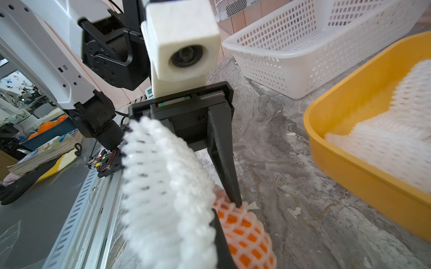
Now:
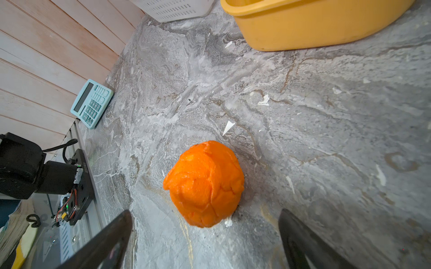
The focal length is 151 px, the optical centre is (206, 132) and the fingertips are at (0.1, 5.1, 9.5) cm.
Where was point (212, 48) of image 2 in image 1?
[275, 125]
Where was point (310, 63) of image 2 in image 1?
[355, 214]
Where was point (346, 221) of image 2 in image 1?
out of view
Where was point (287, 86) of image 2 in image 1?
[322, 217]
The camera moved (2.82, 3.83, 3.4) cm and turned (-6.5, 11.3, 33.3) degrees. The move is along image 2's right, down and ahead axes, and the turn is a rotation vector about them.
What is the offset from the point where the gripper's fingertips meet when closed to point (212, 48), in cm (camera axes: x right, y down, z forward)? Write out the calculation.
Match in image 1: (275, 125)
Lens distortion: small, but non-square pixels can throw off triangulation
Estimated depth ≈ 25.5 cm
Right of the camera ≈ 0.9 cm
Down from the camera ≈ -13.4 cm
Offset = (right, down, depth) − fingertips = (0.9, -13.4, 25.5) − (0.1, 5.1, 9.5) = (0.8, -18.5, 16.0) cm
Between the fingers? no
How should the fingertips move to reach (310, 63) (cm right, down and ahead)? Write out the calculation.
Match in image 1: (355, 214)
Lens distortion: small, but non-square pixels can throw off triangulation
Estimated depth ≈ 15.3 cm
Right of the camera ≈ 10.5 cm
Down from the camera ≈ -6.5 cm
Offset = (right, down, depth) − fingertips = (10.5, -6.5, 15.3) − (0.1, 5.1, 9.5) = (10.4, -11.6, 5.8) cm
Between the fingers? no
